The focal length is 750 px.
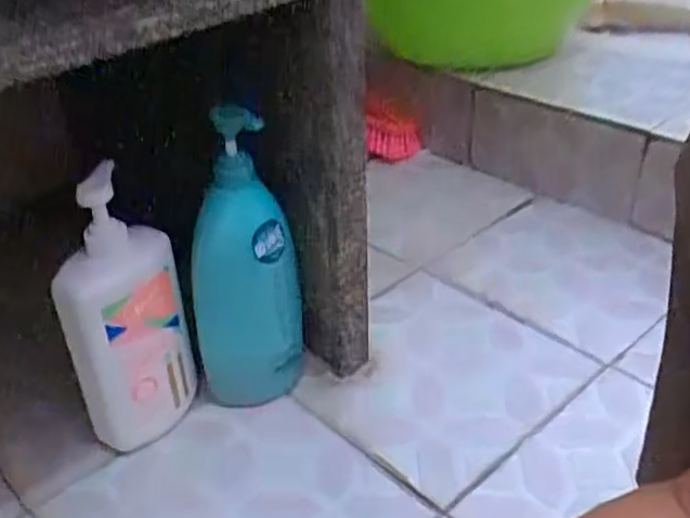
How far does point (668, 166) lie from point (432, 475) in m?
0.48

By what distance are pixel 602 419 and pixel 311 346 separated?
267 millimetres

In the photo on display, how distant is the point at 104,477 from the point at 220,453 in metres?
0.10

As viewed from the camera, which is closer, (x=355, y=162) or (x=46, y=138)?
(x=46, y=138)

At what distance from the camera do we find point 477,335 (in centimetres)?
77.8

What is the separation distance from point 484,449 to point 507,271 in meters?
0.25

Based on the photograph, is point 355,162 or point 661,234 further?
point 661,234

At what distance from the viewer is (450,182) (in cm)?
95.5

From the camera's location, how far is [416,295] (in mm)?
816

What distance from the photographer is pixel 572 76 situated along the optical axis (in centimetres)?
91.4

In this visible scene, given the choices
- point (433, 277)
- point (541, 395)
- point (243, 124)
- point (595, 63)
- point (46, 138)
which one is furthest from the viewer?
point (595, 63)

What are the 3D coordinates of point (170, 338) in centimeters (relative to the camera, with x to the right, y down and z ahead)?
(-15.0, 6.9, 64.5)

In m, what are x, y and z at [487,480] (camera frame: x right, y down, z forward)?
(0.119, 0.185, 0.637)

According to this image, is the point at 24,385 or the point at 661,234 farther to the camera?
the point at 661,234

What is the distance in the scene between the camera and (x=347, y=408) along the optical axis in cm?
70.5

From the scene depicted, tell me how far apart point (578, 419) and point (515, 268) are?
218mm

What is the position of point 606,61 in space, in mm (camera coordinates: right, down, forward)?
(315, -239, 928)

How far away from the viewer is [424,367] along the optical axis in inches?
29.45

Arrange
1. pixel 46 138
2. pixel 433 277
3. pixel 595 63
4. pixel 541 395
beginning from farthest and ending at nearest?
pixel 595 63 → pixel 433 277 → pixel 541 395 → pixel 46 138

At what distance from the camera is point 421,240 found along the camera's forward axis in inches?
36.25

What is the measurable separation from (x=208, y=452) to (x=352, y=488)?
0.423 feet

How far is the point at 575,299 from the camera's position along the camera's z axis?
2.655 feet

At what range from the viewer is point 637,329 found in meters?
0.77
